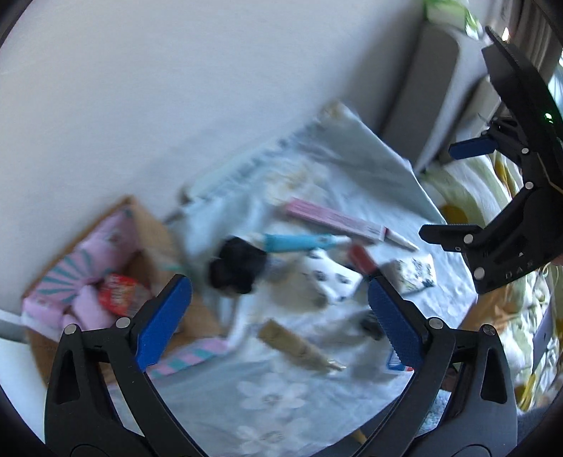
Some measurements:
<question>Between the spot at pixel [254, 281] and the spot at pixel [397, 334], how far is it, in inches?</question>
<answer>Approx. 8.1 in.</answer>
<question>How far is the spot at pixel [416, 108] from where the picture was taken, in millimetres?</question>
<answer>Approx. 439 mm.</answer>
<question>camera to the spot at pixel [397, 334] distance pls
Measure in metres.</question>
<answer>Approx. 0.073 m.</answer>
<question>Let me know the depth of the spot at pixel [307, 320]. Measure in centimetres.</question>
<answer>Approx. 25.4 cm.</answer>
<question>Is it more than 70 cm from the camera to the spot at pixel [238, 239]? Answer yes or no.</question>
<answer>No.</answer>
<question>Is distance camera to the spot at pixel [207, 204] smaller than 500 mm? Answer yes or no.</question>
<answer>Yes.</answer>
